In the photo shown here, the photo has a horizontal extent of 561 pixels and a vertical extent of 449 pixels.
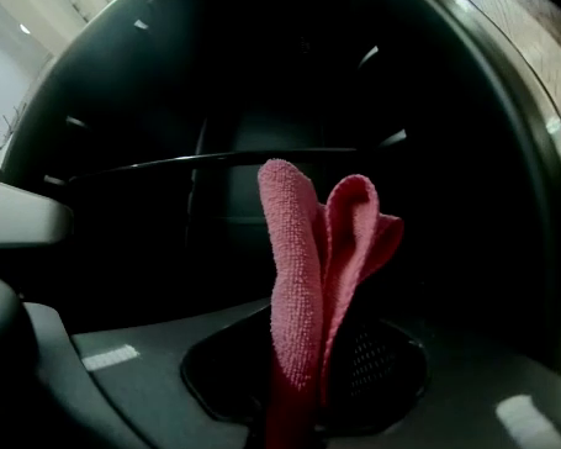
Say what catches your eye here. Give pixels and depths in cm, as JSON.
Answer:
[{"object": "folded cloth", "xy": [312, 265], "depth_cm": 7.5}]

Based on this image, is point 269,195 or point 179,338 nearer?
point 179,338

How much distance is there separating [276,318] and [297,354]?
1.6 cm

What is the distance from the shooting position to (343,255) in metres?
0.085

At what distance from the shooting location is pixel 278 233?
0.255 feet

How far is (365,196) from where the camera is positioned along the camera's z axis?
8.2cm

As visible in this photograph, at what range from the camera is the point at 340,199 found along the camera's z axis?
88 mm

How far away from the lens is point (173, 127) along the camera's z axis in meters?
0.344

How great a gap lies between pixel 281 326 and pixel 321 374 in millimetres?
30

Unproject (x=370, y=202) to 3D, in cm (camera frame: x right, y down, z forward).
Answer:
(4.2, -1.0, 8.0)

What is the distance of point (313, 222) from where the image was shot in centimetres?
8.9

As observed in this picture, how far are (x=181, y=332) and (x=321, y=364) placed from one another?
55mm

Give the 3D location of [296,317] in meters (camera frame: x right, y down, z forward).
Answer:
(0.005, 0.035, 0.067)

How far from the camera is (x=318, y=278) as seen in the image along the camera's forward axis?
7.5 centimetres

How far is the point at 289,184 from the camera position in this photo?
0.272ft

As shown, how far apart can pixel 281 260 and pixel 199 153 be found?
0.412m
